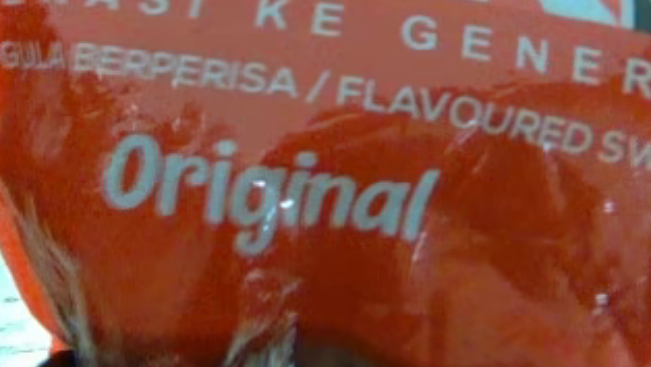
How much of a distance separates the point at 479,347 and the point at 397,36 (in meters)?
0.033

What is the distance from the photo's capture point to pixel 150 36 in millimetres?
69

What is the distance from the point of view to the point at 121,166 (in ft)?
0.228

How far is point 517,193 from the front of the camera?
0.237 ft

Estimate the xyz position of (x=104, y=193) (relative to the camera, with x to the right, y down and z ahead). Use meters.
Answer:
(-0.023, 0.001, 0.070)

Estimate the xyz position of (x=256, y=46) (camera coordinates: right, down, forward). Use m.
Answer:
(-0.007, -0.014, 0.070)

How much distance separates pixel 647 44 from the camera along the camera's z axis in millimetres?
76

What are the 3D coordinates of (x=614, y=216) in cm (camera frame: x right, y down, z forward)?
(3.1, 0.3, 7.4)

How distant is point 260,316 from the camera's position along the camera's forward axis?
7.0cm

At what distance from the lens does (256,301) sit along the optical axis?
70 millimetres

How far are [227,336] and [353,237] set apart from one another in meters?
0.017

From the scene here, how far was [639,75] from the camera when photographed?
7.5cm

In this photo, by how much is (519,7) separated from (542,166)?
0.058 ft

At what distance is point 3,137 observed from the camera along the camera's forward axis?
0.230ft

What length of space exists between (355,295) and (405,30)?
0.028 m

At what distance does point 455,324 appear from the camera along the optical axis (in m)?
0.070
